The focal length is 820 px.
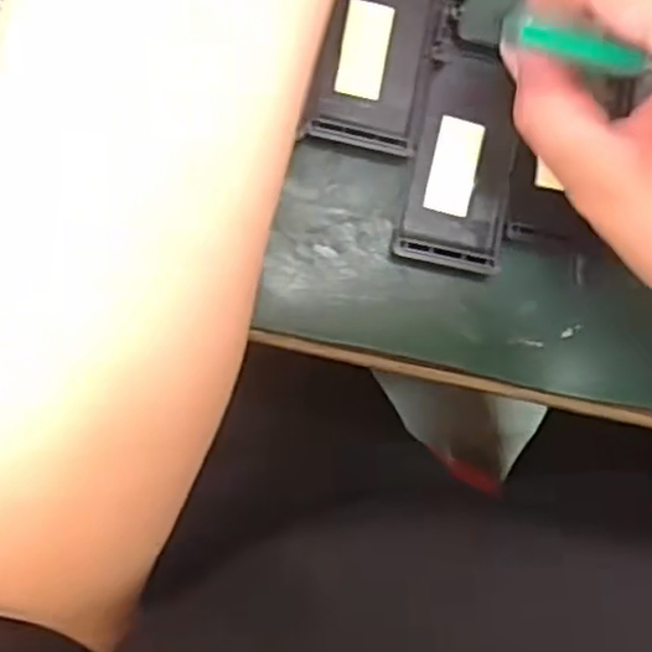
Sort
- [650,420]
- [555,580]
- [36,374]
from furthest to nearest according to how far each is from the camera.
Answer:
[555,580] > [650,420] > [36,374]

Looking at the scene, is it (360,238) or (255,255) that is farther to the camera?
(360,238)

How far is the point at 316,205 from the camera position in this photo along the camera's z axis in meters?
0.293

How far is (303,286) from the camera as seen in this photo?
29.3cm

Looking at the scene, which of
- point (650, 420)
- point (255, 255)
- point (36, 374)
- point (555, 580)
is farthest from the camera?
point (555, 580)

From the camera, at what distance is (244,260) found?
0.794ft

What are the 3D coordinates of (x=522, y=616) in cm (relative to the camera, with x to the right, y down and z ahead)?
(8.1, 11.9, 33.4)

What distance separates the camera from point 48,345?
8.74 inches

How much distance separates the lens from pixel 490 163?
0.298 m

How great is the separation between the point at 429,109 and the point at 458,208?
0.038 meters

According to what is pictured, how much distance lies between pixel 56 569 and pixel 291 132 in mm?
150

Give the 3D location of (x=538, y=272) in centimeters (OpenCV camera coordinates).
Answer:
(7.9, -2.0, 30.0)

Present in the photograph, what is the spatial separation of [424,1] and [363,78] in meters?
0.038

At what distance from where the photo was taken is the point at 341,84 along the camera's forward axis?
29.4 cm

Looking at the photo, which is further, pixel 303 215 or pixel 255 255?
pixel 303 215

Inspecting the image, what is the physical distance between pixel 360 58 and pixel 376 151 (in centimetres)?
3.6

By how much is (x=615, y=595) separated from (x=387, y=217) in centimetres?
19.0

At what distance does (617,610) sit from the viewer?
33.4 cm

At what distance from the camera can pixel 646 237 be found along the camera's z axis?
0.729ft

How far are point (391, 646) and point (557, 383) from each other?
0.388 feet

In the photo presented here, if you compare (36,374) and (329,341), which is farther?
(329,341)

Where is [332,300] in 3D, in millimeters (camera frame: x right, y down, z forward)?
(3, -9, 294)

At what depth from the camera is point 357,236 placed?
0.295m
